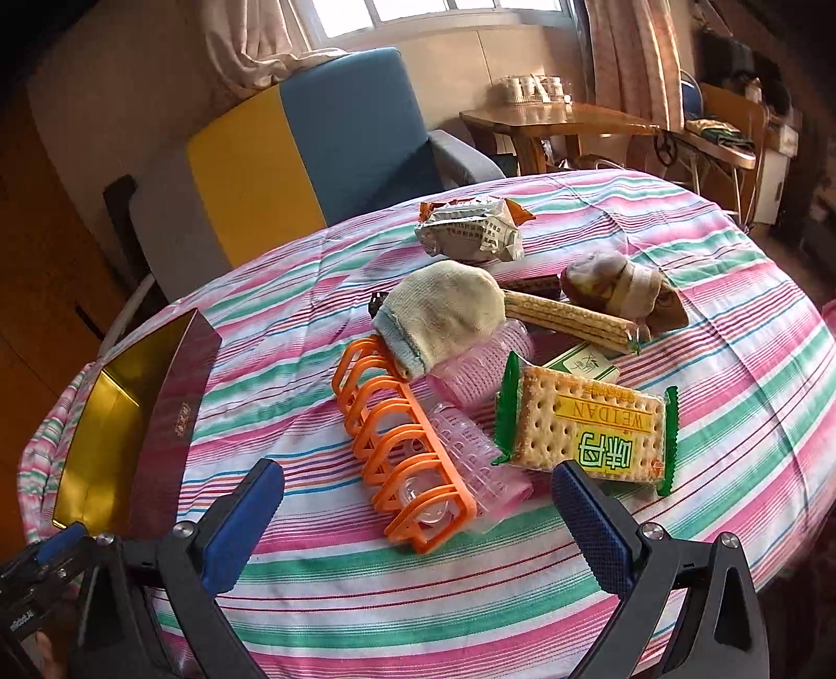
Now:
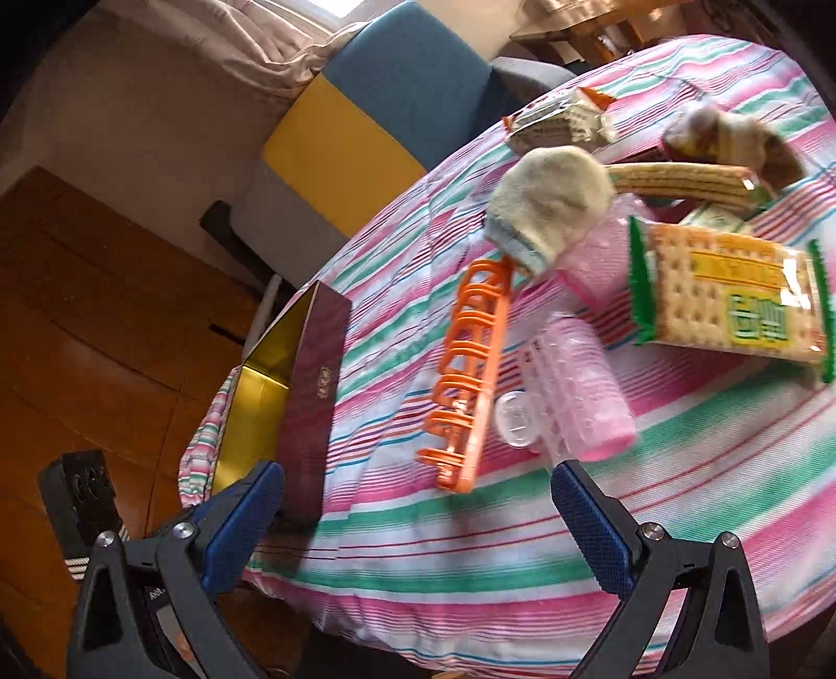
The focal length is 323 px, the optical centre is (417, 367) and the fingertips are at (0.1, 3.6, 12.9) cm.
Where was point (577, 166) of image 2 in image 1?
[482, 291]
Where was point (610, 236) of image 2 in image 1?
[489, 356]
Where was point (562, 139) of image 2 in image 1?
[471, 244]
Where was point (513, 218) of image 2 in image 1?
[407, 321]
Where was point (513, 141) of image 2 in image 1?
[423, 232]
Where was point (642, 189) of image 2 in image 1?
[531, 318]
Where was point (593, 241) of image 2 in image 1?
[472, 357]
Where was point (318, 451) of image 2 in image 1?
[171, 489]
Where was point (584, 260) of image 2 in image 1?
[459, 373]
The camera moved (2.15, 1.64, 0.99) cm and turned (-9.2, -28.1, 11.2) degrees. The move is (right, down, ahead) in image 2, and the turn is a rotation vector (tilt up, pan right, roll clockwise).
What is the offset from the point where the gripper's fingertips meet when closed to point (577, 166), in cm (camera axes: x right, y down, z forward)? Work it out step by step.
Match in image 1: (482, 291)
Lens distortion: too large to triangulate
Depth by eye ≈ 11.8 cm
Right of the camera ≈ 7.7 cm
Down from the camera ≈ -9.6 cm
Offset = (right, down, depth) - fingertips = (7.7, -9.6, 11.8) - (0.1, 3.6, 12.9) = (7.6, -13.2, -1.1) cm
Between the fingers? no
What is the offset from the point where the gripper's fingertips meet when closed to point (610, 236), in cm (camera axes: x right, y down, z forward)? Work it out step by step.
Match in image 1: (489, 356)
Lens distortion: too large to triangulate
Depth by eye ≈ 13.0 cm
Right of the camera ≈ 9.7 cm
Down from the camera ≈ -6.5 cm
Offset = (right, down, depth) - fingertips = (9.7, -6.5, 13.0) - (0.1, 3.6, 12.9) = (9.6, -10.1, 0.1) cm
Between the fingers? no
